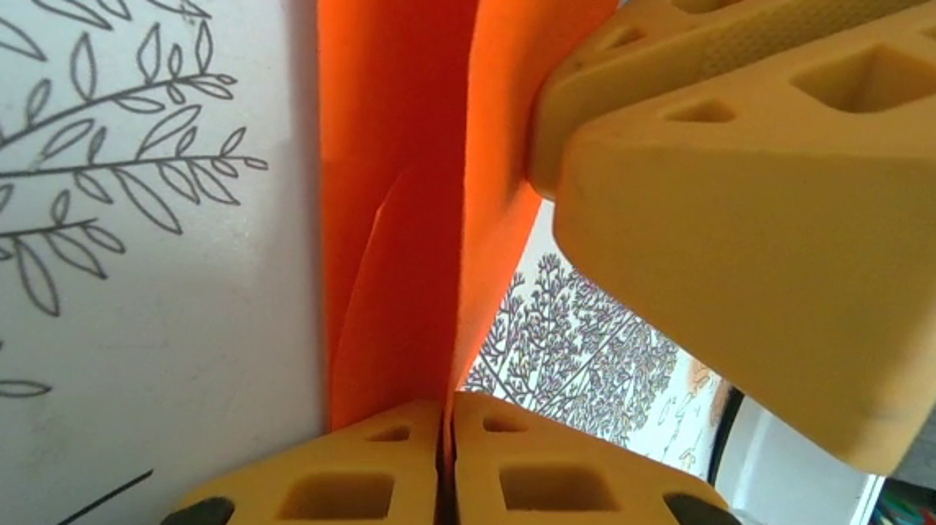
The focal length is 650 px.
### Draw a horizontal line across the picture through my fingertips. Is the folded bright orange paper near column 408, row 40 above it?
yes

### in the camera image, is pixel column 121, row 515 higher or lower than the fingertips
lower

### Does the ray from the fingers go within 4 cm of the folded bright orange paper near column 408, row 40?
no

